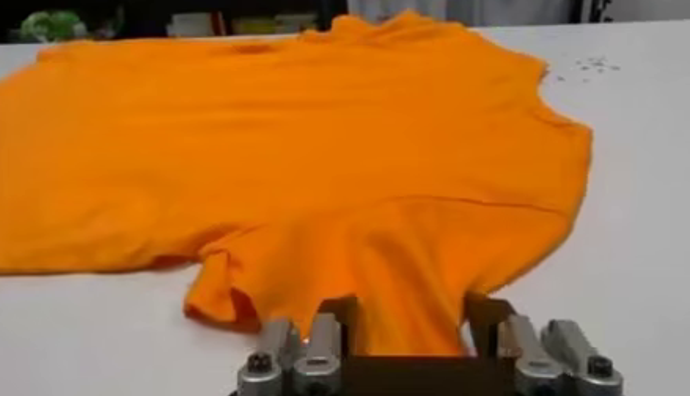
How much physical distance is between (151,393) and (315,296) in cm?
7.5

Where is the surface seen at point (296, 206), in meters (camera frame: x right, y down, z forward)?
(-0.027, 0.005, 0.300)

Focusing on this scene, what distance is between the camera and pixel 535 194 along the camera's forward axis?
0.955 ft

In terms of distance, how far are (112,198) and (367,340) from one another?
0.192 m

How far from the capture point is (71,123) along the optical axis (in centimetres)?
44.2

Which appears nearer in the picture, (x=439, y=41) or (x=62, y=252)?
(x=62, y=252)

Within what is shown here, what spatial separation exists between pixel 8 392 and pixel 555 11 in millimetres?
1997

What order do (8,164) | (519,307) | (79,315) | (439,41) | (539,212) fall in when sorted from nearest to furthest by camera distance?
(519,307)
(79,315)
(539,212)
(8,164)
(439,41)

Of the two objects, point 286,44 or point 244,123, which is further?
point 286,44

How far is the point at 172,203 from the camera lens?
12.45 inches

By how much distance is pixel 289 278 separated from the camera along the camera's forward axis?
24.1 centimetres

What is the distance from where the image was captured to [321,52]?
0.554m

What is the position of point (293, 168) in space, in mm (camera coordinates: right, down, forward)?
(-33, -19, 343)

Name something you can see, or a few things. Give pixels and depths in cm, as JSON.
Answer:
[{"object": "T-shirt", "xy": [272, 154], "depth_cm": 36.4}]

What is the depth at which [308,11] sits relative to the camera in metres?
1.890

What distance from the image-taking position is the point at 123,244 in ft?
0.930

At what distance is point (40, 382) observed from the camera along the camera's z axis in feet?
0.707

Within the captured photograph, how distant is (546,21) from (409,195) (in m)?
1.821
